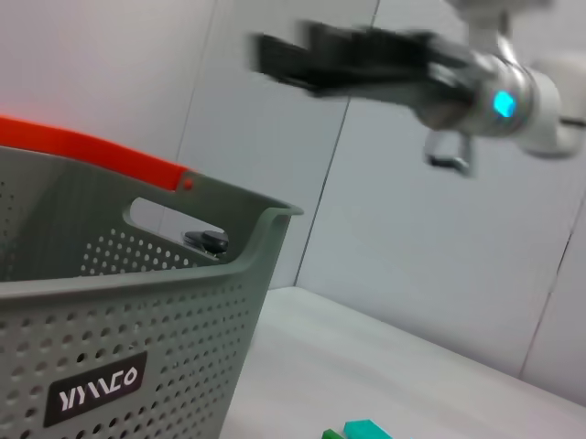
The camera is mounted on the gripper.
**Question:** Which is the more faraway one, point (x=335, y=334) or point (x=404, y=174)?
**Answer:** point (x=404, y=174)

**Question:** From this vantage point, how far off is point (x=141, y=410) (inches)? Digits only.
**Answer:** 11.7

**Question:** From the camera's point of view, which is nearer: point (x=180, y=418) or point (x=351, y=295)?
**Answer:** point (x=180, y=418)

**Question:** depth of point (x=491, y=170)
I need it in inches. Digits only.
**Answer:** 34.4

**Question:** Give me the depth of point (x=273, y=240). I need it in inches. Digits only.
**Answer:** 14.6

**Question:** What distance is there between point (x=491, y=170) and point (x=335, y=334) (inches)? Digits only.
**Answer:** 14.0

